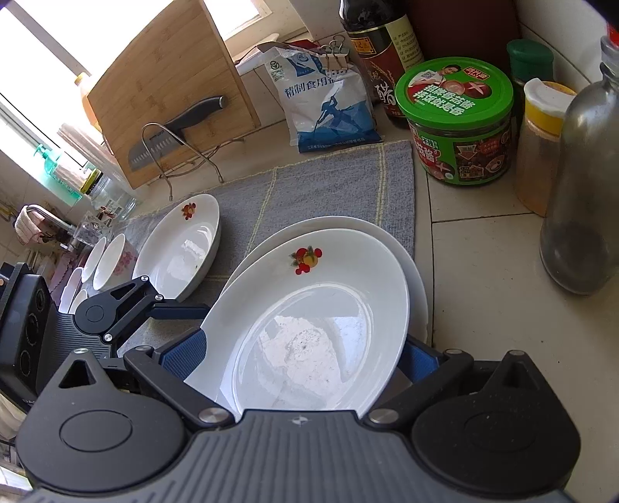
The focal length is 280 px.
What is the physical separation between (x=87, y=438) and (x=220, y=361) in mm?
147

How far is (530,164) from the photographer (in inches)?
5.88

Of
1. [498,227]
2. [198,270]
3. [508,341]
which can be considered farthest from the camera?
[198,270]

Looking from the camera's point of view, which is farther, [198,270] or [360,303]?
[198,270]

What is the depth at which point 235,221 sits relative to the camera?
35.5 centimetres

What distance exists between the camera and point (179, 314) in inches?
9.32

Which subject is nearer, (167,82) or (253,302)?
(253,302)

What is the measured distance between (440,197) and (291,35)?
0.385 metres

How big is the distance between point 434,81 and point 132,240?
1.895 ft

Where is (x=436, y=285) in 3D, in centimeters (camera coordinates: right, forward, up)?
(9.9, 19.2, -1.5)

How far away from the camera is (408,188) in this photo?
0.792 feet

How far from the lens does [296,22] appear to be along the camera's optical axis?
13.71 inches

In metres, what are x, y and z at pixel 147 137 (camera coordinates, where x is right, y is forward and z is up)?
(-0.264, 0.414, 0.220)

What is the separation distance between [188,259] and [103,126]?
389 mm

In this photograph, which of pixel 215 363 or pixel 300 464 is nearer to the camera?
pixel 300 464

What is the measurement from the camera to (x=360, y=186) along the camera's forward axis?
274mm

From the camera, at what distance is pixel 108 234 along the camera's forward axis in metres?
0.613

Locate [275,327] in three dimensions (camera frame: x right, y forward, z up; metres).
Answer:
(-0.015, 0.180, -0.041)

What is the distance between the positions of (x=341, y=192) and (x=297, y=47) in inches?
8.29

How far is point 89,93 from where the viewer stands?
0.394 meters

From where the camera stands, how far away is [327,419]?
0.056m

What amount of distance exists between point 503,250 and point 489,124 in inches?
3.64

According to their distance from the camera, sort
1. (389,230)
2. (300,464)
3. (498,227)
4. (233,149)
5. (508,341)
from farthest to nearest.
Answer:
(233,149) > (389,230) > (498,227) > (508,341) > (300,464)
